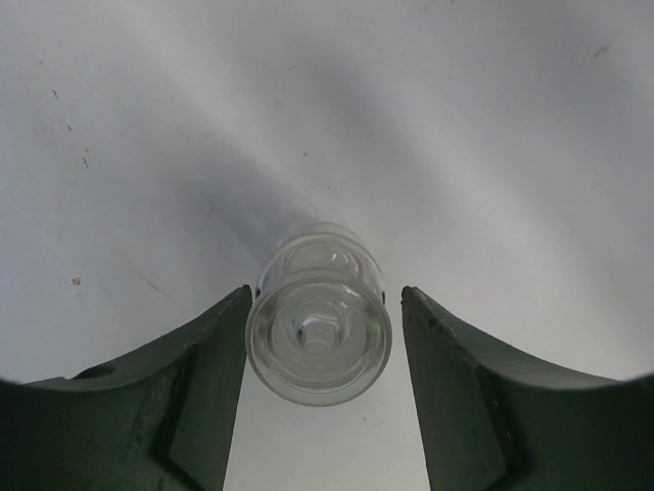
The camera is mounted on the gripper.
the depth at the surface at (424, 285)?
[A] 9.5 centimetres
[B] 2.3 centimetres
[C] 19.2 centimetres
[D] 4.7 centimetres
[C] 19.2 centimetres
In this picture, how far from the camera is the surface at (508, 352)?
[A] 8.5 centimetres
[B] 2.8 centimetres
[C] 5.9 centimetres
[D] 4.1 centimetres
[A] 8.5 centimetres
Tell me the distance from the camera to the surface at (94, 203).
[A] 10.4 centimetres
[B] 18.3 centimetres
[B] 18.3 centimetres
please estimate depth for the surface at (383, 36)
[A] 17.4 centimetres
[B] 8.2 centimetres
[A] 17.4 centimetres
What's nearer the camera in this picture, the surface at (486, 420) or the surface at (238, 439)?
[A] the surface at (486, 420)
[B] the surface at (238, 439)
[A] the surface at (486, 420)
How far does the surface at (130, 199) lie from the point of view of this shot?
[A] 33.0 centimetres
[B] 18.3 centimetres
[C] 10.1 centimetres
[B] 18.3 centimetres
